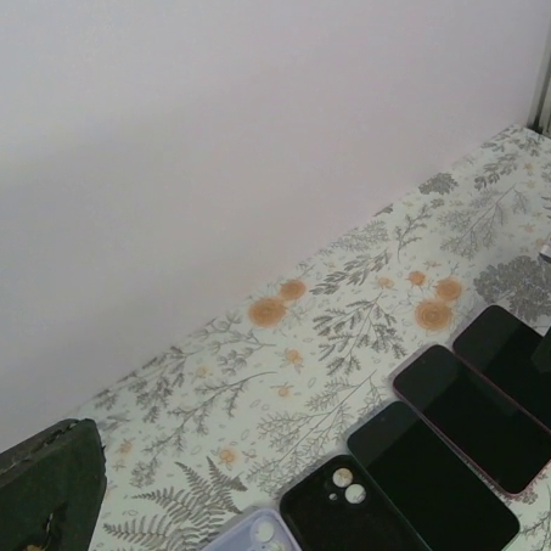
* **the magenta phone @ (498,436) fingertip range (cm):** 41.1
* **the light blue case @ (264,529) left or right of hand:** left
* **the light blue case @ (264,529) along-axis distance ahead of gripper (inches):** 8.6
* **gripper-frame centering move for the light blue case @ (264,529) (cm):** left: 6.6, down: 30.7
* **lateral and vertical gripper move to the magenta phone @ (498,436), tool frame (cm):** right: 13.4, down: 26.7
